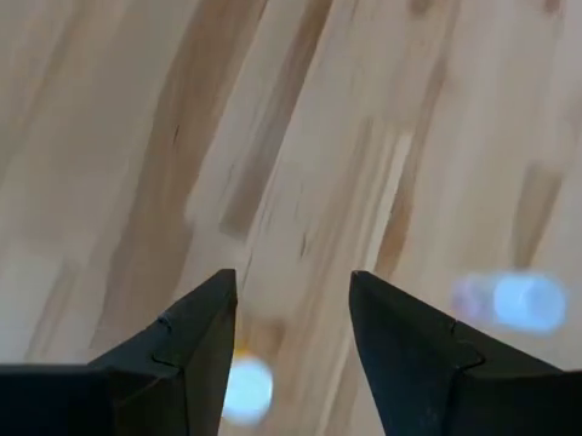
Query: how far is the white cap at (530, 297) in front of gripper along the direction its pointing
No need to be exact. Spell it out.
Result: four inches
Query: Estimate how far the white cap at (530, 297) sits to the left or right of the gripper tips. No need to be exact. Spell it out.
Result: right by six inches
